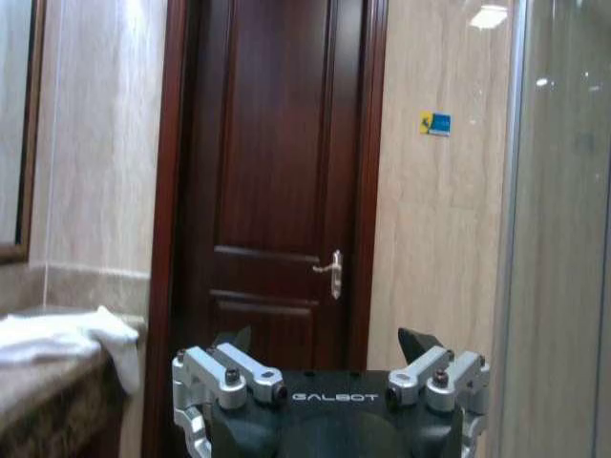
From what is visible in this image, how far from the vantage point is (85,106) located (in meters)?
1.122

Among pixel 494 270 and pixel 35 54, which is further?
pixel 494 270

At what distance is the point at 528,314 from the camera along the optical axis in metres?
1.059

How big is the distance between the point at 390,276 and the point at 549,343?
505mm

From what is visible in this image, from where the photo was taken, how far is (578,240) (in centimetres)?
91.0

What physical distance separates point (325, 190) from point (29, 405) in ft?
3.181

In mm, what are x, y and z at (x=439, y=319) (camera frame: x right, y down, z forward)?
(496, 246, 1182)

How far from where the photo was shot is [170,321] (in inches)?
44.77

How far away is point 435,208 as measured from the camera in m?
1.185

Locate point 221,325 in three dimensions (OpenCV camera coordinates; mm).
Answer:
(-350, 276, 1233)

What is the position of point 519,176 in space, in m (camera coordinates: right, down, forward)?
(0.787, -0.159, 1.158)

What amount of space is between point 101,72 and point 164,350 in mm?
788

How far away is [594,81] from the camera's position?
2.988 feet

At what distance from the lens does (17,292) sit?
97.9cm

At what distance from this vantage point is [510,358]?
111.3 centimetres

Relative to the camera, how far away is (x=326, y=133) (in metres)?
1.262

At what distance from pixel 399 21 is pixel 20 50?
1.299m

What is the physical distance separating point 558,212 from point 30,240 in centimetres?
170.6

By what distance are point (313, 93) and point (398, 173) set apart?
0.419 metres
